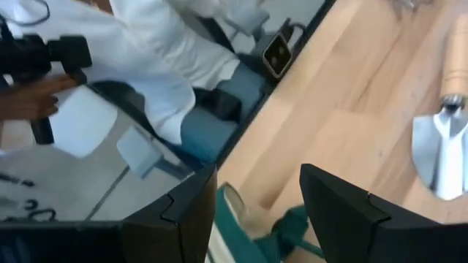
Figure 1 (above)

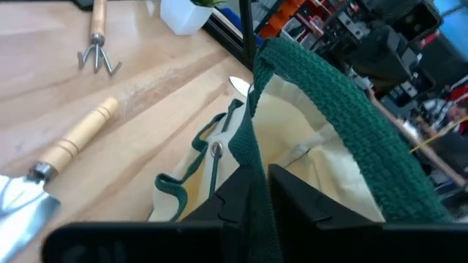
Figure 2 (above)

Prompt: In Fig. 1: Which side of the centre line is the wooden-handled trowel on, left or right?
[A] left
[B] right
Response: [B] right

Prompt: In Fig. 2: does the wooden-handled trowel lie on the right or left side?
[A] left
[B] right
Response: [A] left

